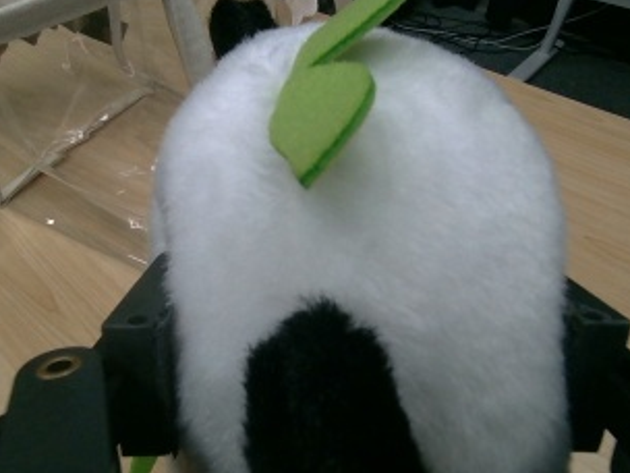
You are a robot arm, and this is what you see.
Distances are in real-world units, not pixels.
Distance (pixel column 498, row 418, pixel column 454, row 247) - 1.0 inches
range to pixel column 591, row 260 - 13.2 inches
pixel column 490, row 173 depth value - 2.8 inches
lens-to-pixel column 407, row 281 distance - 2.5 inches
pixel column 125, row 220 distance from viewpoint - 13.4 inches
pixel column 498, row 418 compared to pixel column 517, row 11, nearer - pixel column 498, row 418
